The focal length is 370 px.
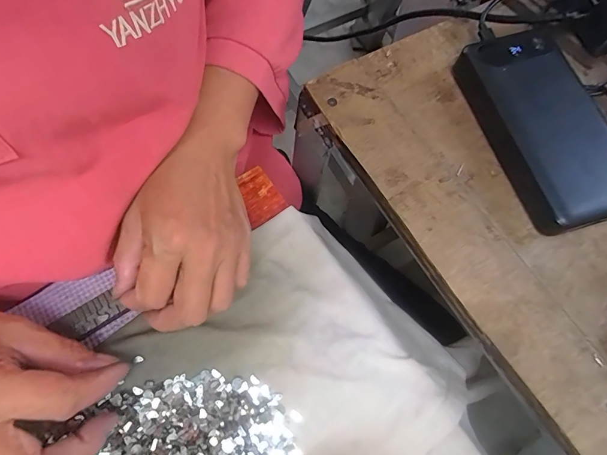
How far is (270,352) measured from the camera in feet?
0.81

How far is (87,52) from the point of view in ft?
0.49

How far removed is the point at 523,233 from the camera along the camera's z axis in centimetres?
26.5

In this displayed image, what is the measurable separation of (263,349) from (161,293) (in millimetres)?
79

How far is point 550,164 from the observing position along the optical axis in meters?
0.26

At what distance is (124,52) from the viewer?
6.19 inches

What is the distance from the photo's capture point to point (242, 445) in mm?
222

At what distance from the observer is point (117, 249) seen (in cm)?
23.0

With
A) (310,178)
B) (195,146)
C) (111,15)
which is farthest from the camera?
(310,178)

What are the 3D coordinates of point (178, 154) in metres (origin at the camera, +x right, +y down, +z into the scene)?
(-0.075, -0.044, 0.220)

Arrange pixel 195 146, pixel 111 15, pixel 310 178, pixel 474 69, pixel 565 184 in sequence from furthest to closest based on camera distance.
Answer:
pixel 310 178 → pixel 474 69 → pixel 565 184 → pixel 195 146 → pixel 111 15

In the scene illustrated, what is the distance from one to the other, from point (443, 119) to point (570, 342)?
17.6 centimetres

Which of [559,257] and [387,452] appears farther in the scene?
[559,257]

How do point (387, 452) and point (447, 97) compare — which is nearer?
point (387, 452)

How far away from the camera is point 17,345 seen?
0.639ft

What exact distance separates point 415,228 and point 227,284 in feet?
0.43

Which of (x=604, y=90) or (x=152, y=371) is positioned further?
(x=604, y=90)

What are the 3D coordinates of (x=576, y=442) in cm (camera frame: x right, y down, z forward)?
(15.6, 12.3, 21.9)

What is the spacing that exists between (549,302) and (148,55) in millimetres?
274

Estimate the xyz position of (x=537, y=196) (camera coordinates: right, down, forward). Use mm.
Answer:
(158, -21, 258)

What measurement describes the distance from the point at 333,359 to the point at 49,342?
0.17 metres

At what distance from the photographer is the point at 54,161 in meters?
0.19

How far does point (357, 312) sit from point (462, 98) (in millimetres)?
190
